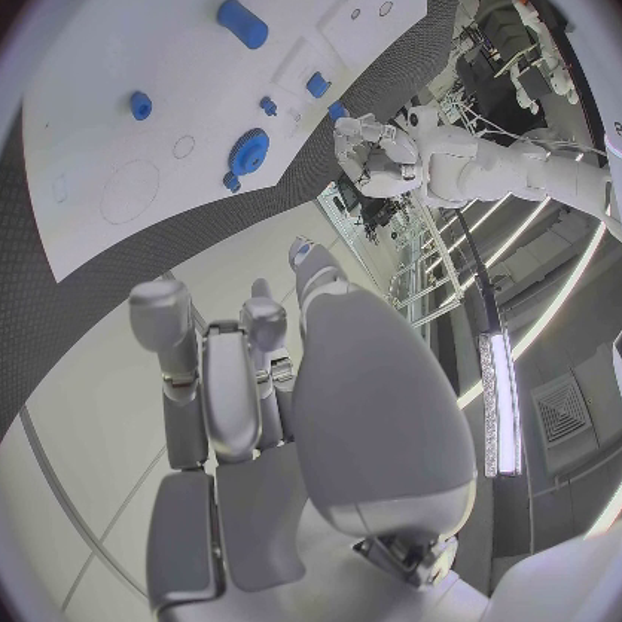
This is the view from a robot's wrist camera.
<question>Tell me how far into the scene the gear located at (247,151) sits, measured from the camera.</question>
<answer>22.7 cm</answer>
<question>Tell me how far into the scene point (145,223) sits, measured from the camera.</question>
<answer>18.7 cm</answer>
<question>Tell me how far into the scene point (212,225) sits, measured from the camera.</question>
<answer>34.3 cm</answer>
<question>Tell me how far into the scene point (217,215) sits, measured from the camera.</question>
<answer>33.3 cm</answer>
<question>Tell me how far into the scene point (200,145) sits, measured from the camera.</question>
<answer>17.2 cm</answer>
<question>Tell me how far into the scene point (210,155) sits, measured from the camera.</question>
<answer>19.8 cm</answer>
